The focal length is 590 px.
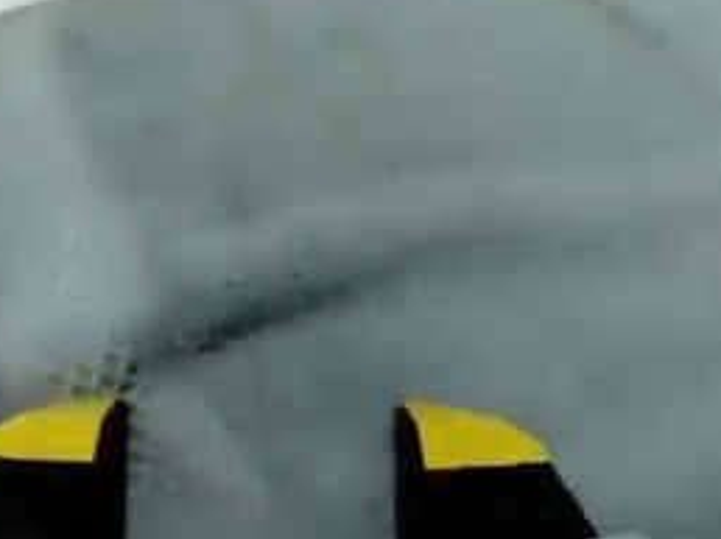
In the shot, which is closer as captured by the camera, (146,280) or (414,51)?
(146,280)

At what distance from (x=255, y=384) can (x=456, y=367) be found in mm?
48

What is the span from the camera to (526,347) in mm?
148

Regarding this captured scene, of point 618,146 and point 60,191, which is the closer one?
point 60,191

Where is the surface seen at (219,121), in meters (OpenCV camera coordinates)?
(-0.043, -0.045, 0.175)

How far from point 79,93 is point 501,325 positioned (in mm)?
149

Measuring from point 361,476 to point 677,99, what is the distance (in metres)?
0.188

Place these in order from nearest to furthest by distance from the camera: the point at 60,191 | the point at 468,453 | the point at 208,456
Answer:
1. the point at 468,453
2. the point at 208,456
3. the point at 60,191

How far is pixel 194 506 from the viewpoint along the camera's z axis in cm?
11.8

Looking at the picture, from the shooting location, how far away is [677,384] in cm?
14.5

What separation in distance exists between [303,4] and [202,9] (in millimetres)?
39

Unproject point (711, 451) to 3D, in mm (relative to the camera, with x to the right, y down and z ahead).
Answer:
(96, 52, 135)

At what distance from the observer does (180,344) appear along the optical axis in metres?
0.137

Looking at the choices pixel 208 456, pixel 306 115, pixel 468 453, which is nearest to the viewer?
pixel 468 453

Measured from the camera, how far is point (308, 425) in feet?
0.434

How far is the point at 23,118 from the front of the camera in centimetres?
16.5

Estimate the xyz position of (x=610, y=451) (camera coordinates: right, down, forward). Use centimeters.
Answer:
(6.3, 4.7, 13.5)

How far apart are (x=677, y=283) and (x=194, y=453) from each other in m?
0.141

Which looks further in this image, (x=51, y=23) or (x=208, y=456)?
(x=51, y=23)

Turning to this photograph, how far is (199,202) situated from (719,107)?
0.210m

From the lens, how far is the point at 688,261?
0.547ft

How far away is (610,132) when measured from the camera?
0.636 feet

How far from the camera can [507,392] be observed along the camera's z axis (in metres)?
0.141
